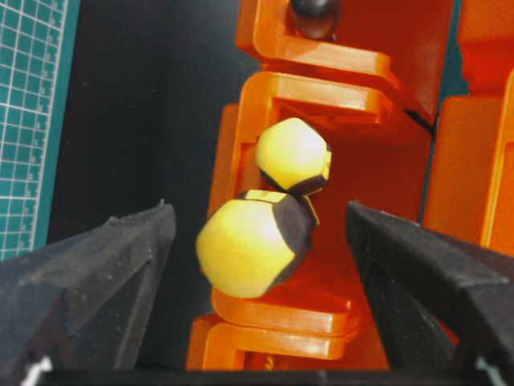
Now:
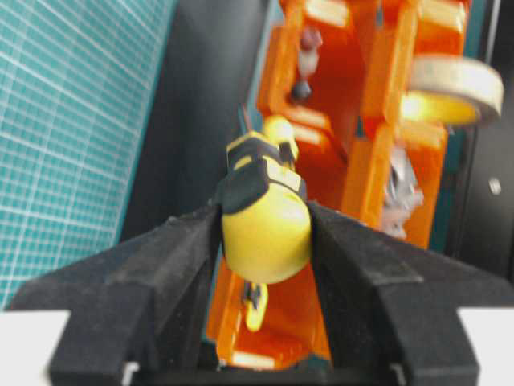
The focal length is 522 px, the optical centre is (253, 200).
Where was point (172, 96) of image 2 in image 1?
[121, 43]
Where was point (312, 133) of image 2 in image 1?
[352, 91]
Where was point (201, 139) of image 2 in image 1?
[199, 103]
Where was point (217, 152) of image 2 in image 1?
hidden
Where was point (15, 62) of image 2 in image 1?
out of view
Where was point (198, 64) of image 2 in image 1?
out of view
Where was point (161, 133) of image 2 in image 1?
[108, 107]
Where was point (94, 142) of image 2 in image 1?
out of view
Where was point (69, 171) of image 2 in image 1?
out of view
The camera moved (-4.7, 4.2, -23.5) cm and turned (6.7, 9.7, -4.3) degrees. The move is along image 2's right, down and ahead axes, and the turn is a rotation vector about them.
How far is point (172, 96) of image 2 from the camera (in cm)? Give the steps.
Match in image 1: (121, 43)
Lens distortion: small
Corrected for the turn = (121, 43) rotated by (-6.7, -9.7, 4.3) degrees = (38, 88)
Parallax in x = 38 - 172 = -134 px
Pixels from centre = 38 - 253 = -215 px
Depth = (focal length · move right - pixels from centre · move ahead) / parallax = (522 · (-4.7) - (-215) · (-23.5)) / (-134) = (-2453.4 - 5052.5) / (-134) = -7505.9 / (-134) = 56.0 cm
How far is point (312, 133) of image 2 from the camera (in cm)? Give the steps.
Match in image 1: (352, 91)
Lens distortion: small
Corrected for the turn = (352, 91) rotated by (-6.7, -9.7, 4.3) degrees = (267, 159)
Parallax in x = 267 - 312 = -45 px
Pixels from centre = 267 - 253 = 14 px
Depth = (focal length · move right - pixels from centre · move ahead) / parallax = (522 · (-4.7) - 14 · (-23.5)) / (-45) = (-2453.4 - (-329)) / (-45) = -2124.4 / (-45) = 47.2 cm
